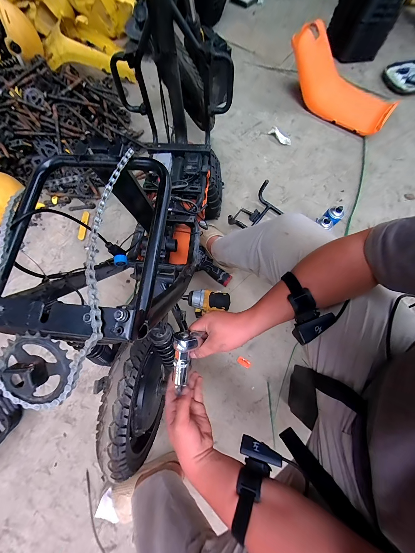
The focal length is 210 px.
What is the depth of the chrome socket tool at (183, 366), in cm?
36.7
